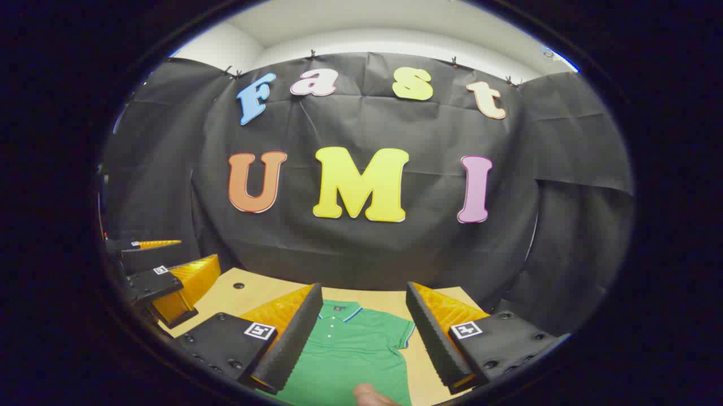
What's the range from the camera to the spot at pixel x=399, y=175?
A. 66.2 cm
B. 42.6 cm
A.
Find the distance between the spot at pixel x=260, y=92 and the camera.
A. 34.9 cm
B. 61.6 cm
B.
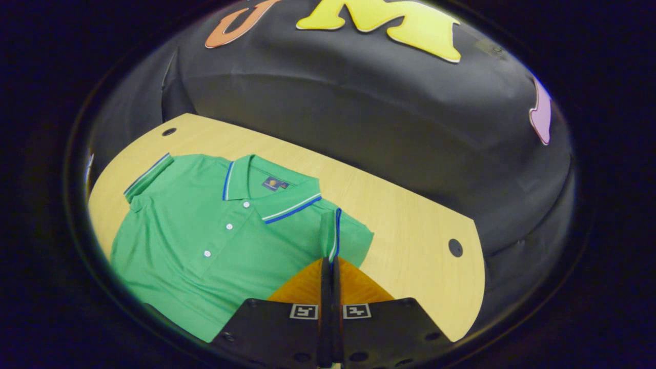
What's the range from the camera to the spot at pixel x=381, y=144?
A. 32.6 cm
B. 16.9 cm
A.
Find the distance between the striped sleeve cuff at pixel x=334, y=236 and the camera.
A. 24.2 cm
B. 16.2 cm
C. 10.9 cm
B.
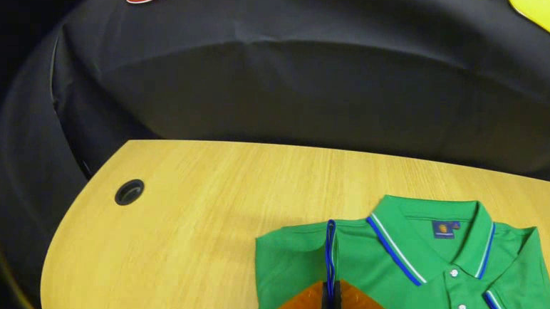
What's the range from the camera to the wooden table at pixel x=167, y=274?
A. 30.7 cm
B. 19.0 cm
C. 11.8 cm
B.
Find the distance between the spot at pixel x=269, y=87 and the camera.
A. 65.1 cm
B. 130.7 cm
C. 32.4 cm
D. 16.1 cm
C.
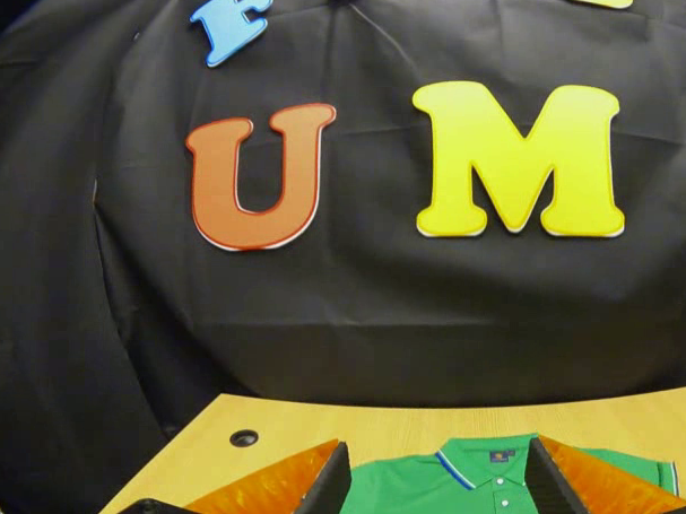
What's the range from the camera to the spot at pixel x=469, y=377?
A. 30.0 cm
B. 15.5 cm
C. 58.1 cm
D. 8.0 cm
C.
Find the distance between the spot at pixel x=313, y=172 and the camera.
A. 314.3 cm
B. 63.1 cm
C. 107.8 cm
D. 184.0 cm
B.
